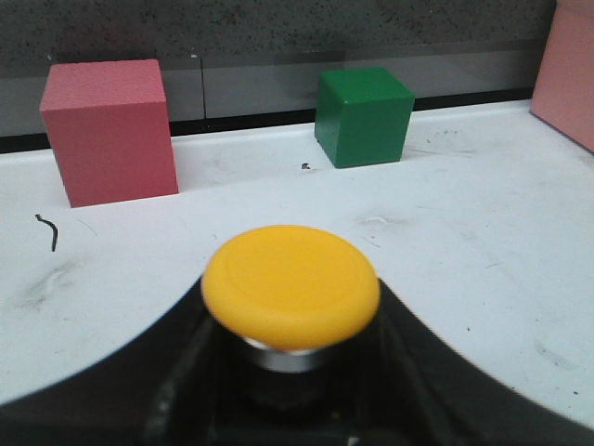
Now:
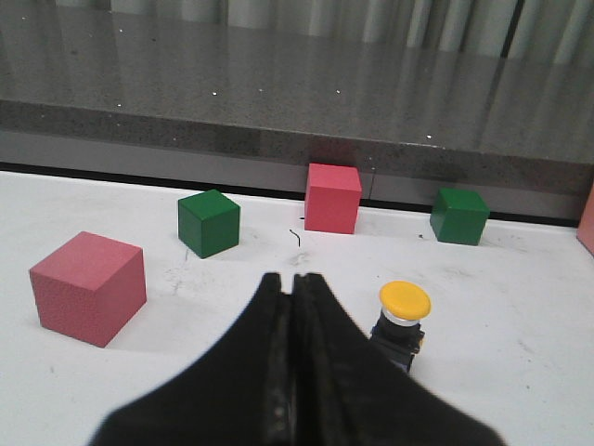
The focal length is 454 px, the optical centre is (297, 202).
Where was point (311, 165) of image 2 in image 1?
[53, 69]
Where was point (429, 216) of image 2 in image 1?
[313, 126]
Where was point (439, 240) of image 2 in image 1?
[337, 166]
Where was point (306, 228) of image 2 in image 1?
[72, 202]
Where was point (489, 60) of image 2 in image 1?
out of view
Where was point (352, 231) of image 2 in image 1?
[174, 187]
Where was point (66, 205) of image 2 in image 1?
out of view
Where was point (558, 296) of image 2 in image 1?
[556, 223]
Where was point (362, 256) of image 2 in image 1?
[198, 237]
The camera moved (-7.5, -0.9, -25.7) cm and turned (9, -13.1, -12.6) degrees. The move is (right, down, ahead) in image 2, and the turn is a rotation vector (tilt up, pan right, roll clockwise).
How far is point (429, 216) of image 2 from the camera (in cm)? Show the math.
In image 1: (313, 126)
Lens distortion: small
Without the rotation = (313, 126) rotated by (-9, 13.1, 12.6) degrees = (427, 213)
Parallax in y = 213 - 216 = -3 px, too small to triangulate
Estimated depth ~ 59.2 cm
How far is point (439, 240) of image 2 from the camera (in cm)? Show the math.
In image 1: (337, 166)
Lens distortion: small
Without the rotation = (337, 166) rotated by (-9, 13.1, 12.6) degrees = (445, 259)
Parallax in y = 259 - 240 = 19 px
Pixels from centre = 259 - 202 = 57 px
Depth = (focal length * move down - pixels from centre * move ahead) / parallax = (454 * (-0.9) - 57 * (-25.7)) / 19 = (-408.6 - (-1464.9)) / 19 = 1056.3 / 19 = 55.6 cm
